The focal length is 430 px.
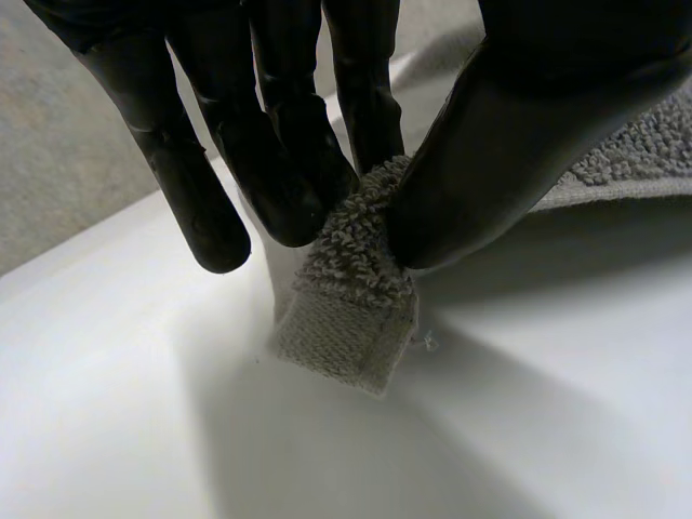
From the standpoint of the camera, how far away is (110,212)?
1.856 ft

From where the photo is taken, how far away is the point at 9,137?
501 mm

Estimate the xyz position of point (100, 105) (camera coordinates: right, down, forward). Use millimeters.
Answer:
(-312, -200, 532)

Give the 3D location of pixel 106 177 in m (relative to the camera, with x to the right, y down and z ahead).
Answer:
(-0.316, -0.112, 0.554)

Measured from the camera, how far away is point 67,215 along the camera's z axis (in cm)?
54.6

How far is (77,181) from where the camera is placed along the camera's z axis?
0.542m

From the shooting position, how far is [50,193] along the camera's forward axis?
0.533 m

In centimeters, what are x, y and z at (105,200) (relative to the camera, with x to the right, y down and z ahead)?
(-32.1, -8.3, 56.0)

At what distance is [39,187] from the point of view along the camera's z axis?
1.729 feet

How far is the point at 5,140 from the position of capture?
1.641ft

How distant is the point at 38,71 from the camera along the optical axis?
491mm

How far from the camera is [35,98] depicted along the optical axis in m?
0.498
